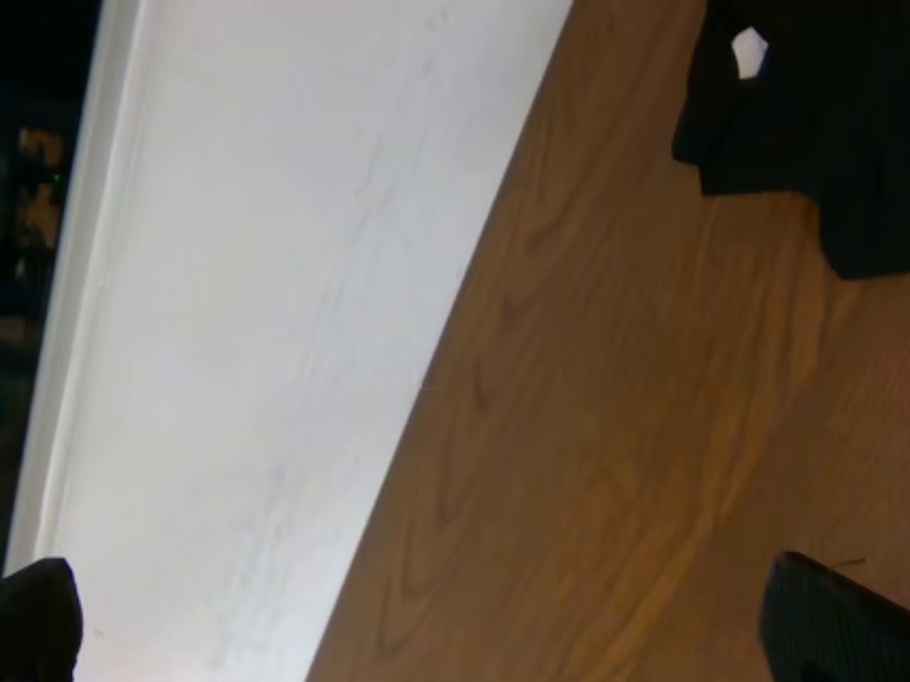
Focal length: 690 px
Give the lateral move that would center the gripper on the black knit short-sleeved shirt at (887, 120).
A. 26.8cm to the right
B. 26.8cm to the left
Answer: A
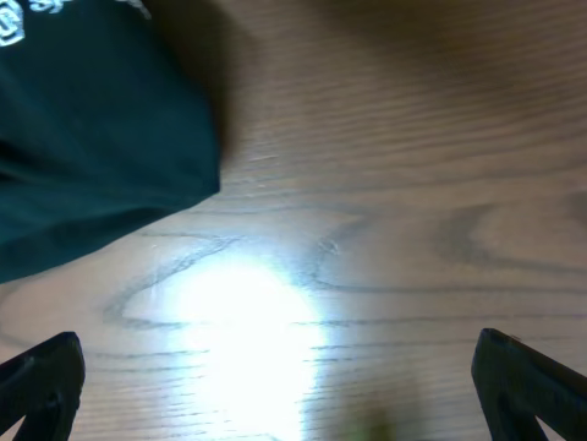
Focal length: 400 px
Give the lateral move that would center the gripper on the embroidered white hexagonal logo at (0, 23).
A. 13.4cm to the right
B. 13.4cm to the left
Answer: B
